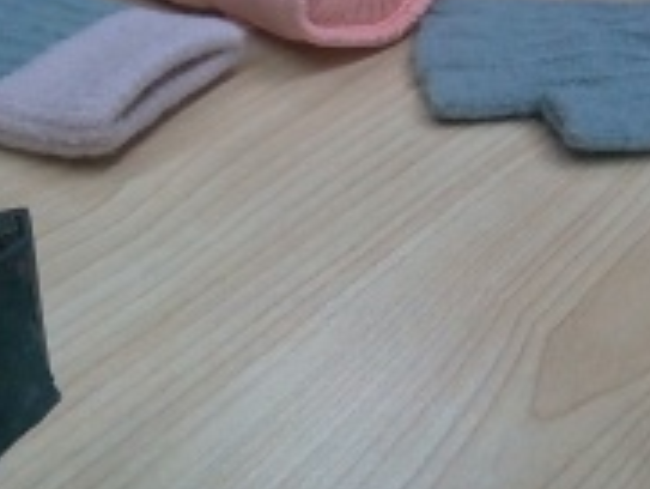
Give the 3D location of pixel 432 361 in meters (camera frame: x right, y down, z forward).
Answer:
(0.024, 0.025, 0.171)

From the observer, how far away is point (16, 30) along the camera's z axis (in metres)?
0.284

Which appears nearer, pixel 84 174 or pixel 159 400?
pixel 159 400

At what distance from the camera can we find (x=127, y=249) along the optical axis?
20.2 cm

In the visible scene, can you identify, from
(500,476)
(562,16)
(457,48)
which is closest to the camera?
(500,476)

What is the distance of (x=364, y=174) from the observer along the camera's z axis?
0.741ft

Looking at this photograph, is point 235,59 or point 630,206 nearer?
point 630,206

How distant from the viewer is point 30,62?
255 mm

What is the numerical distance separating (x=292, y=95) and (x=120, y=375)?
0.126 metres

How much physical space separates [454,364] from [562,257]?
4.7 cm

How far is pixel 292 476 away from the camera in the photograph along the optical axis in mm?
149

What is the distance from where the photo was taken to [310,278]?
0.192m

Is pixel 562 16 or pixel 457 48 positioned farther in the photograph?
pixel 562 16

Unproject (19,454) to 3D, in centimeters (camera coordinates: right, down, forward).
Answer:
(-5.9, 4.1, 15.5)

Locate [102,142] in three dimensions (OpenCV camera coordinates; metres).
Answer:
(-0.064, -0.030, 0.226)

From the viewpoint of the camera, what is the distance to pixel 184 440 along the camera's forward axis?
157 millimetres

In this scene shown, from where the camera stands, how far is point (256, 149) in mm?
237

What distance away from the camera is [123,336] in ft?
0.587

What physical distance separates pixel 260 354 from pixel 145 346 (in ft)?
0.085

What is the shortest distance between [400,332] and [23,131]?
5.16 inches

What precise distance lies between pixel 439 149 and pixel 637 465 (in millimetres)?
115

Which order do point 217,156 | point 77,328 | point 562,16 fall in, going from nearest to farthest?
point 77,328 < point 217,156 < point 562,16

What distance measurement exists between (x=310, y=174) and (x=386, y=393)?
0.083m
